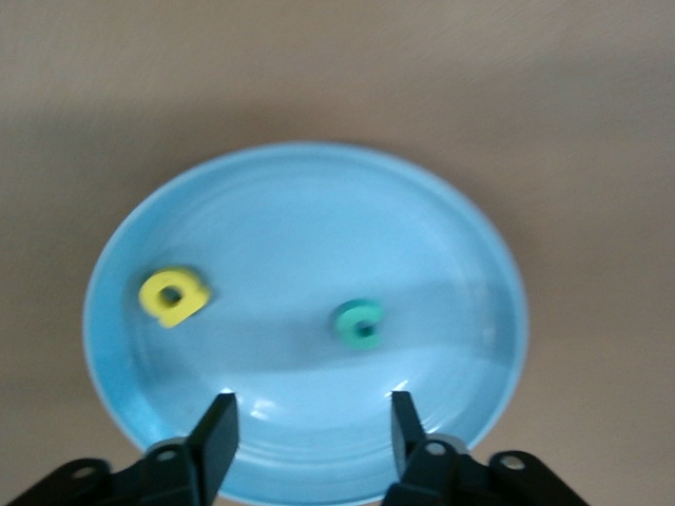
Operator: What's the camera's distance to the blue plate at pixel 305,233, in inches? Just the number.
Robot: 7.1
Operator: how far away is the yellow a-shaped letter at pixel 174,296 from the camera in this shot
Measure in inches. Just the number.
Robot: 7.4
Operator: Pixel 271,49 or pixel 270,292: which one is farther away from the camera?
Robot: pixel 270,292
